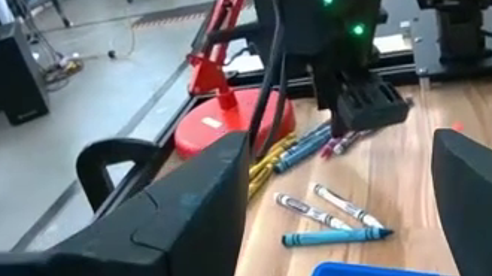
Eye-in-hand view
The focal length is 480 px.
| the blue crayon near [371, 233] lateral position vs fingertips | Right 4.7 centimetres |
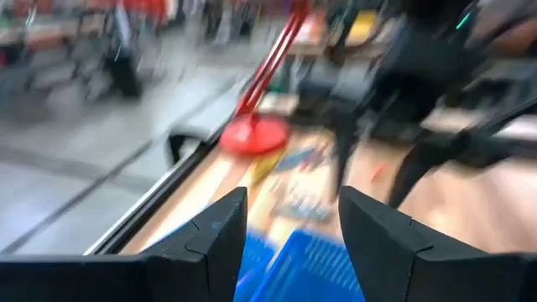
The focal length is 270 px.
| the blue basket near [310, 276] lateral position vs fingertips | Right 3.8 centimetres |
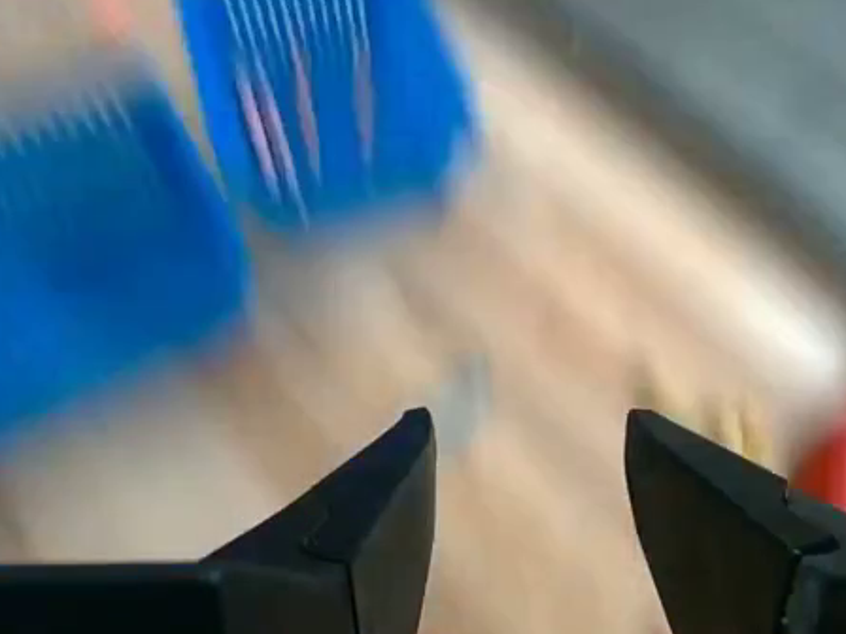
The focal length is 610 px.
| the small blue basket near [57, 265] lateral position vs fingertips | Left 20.1 centimetres |
